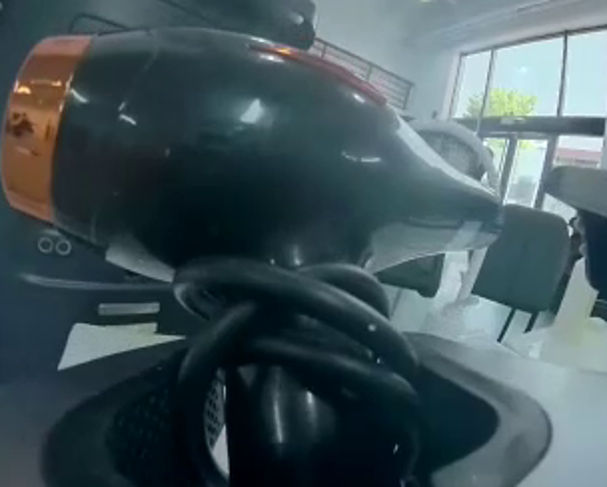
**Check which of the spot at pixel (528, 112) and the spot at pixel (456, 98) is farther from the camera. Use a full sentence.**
Between the spot at pixel (528, 112) and the spot at pixel (456, 98), the one lying at greater depth is the spot at pixel (456, 98).

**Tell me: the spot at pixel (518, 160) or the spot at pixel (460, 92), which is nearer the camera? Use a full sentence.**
For the spot at pixel (518, 160) versus the spot at pixel (460, 92), closer to the camera is the spot at pixel (518, 160).

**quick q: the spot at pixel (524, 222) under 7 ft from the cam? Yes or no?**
yes

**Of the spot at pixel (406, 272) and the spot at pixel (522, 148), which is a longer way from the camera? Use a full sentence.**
Of the spot at pixel (406, 272) and the spot at pixel (522, 148), the more remote from the camera is the spot at pixel (522, 148).

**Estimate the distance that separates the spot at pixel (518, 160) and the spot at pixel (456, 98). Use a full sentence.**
The real-world distance between the spot at pixel (518, 160) and the spot at pixel (456, 98) is approximately 7.3 ft.

